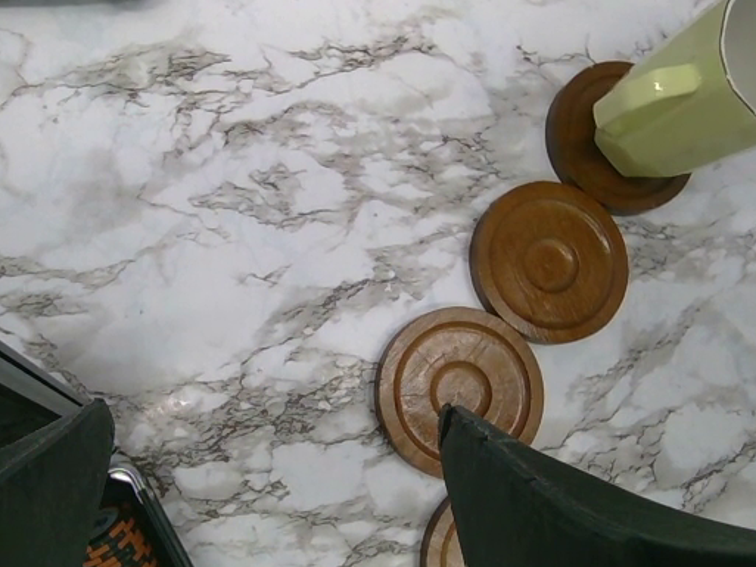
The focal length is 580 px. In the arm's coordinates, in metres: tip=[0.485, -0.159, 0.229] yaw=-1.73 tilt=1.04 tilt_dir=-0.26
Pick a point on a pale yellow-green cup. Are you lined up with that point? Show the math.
Pale yellow-green cup: at (688, 106)
Going straight down, the gripper lands at: (236, 428)
Gap right in the image ~ 0.237 m
Gap up in the image ~ 0.171 m
Image right, in the arm's axes = (cos(yaw), sin(yaw)) = (cos(-1.73), sin(-1.73)) = (-0.159, -0.987)
Image up, in the arm's axes = (-sin(yaw), cos(yaw)) = (0.987, -0.159)
Move = gap right * image right + gap up * image up = 0.237 * (-0.159, -0.987) + 0.171 * (0.987, -0.159) = (0.131, -0.261) m
Target = tip + move = (0.485, -0.159) + (0.131, -0.261) = (0.616, -0.420) m
Length of the move = sqrt(0.131**2 + (-0.261)**2) = 0.292 m
Lined up (within 0.02 m)? 0.292 >= 0.02, so no
